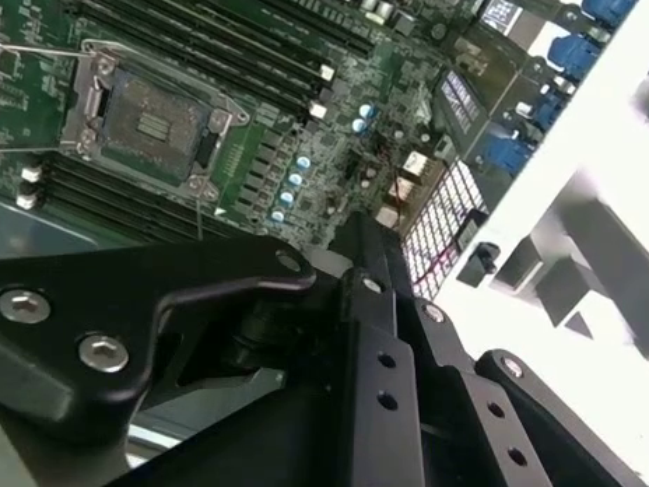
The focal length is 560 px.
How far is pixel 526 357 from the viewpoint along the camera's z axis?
1.452 ft

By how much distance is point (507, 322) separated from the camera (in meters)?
0.427

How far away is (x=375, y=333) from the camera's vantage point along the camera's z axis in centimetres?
9.8

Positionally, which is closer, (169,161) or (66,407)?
(66,407)

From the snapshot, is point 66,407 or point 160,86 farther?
point 160,86

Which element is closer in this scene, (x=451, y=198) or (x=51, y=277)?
(x=51, y=277)

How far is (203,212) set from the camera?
1.225ft

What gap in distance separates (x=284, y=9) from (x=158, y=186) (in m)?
0.137

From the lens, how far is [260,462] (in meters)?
0.070

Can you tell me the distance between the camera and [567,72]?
19.6 cm

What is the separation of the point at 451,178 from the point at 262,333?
0.211 metres

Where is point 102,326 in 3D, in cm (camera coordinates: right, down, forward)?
(-3.0, 1.1, 7.4)

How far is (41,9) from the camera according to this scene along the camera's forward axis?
31.7 centimetres

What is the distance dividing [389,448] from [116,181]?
13.07 inches

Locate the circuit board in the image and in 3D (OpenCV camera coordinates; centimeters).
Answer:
(304, 123), at (-1.2, -7.2, 34.1)

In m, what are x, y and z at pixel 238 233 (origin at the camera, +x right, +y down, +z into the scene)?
(-0.058, -0.007, 0.379)

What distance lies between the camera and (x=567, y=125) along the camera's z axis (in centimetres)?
18.3

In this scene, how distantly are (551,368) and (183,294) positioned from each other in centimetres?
42.6
